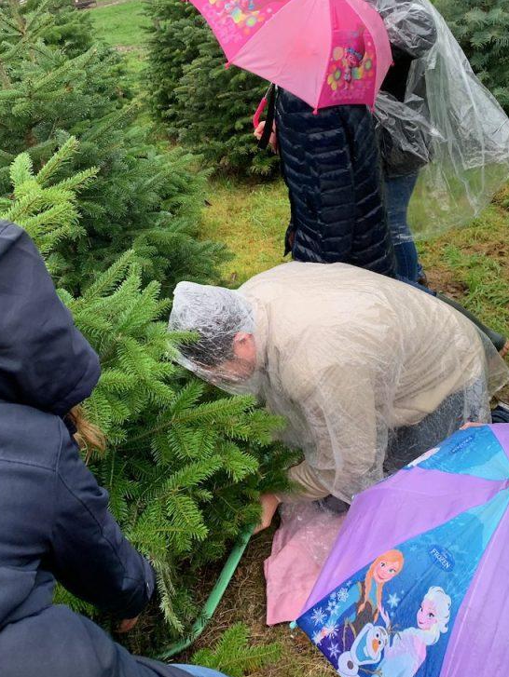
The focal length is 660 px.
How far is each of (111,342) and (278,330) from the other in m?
0.58

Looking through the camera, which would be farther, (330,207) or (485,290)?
(485,290)

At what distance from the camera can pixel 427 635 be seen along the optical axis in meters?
1.75

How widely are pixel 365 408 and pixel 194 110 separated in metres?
4.90

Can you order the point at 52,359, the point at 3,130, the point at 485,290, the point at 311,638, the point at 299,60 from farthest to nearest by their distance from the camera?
1. the point at 485,290
2. the point at 3,130
3. the point at 299,60
4. the point at 311,638
5. the point at 52,359

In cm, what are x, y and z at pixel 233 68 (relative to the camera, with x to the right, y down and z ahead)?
(-20, -251, 604)

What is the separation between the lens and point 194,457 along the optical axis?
7.26 ft

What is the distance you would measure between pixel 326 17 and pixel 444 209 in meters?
1.46

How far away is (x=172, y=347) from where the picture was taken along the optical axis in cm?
220

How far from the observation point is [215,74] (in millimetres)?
5055

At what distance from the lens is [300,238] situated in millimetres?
3151

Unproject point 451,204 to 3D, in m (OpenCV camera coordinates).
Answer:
(1.08, -0.74, 3.64)

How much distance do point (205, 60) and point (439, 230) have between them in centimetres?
323

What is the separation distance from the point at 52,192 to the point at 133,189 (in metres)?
1.29

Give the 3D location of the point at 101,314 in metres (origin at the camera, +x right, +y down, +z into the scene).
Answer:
(-0.51, -0.08, 2.16)

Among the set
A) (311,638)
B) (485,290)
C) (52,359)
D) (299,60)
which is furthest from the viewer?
(485,290)

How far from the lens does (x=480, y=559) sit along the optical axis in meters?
1.73

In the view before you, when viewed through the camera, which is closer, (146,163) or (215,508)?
(215,508)

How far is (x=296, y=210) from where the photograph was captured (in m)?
3.09

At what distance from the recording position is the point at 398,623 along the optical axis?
6.04ft

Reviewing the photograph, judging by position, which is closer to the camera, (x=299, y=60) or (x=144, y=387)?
(x=144, y=387)

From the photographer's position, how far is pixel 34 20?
3935 mm

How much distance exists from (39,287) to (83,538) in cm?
51
